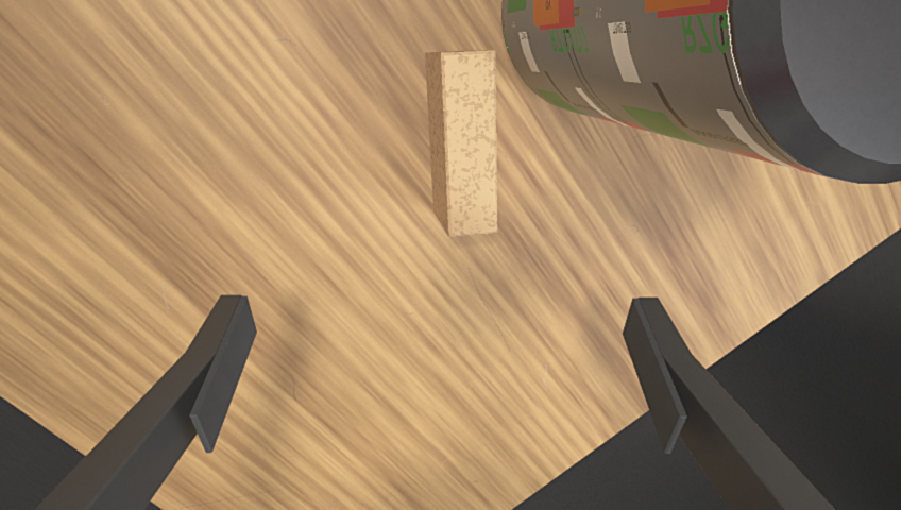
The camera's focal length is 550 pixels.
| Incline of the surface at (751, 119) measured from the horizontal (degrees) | 89 |
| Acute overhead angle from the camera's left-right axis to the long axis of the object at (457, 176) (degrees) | 88 |
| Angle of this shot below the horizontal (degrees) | 67 |
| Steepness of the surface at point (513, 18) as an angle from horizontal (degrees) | 90 |
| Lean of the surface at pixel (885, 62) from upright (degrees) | 90 |
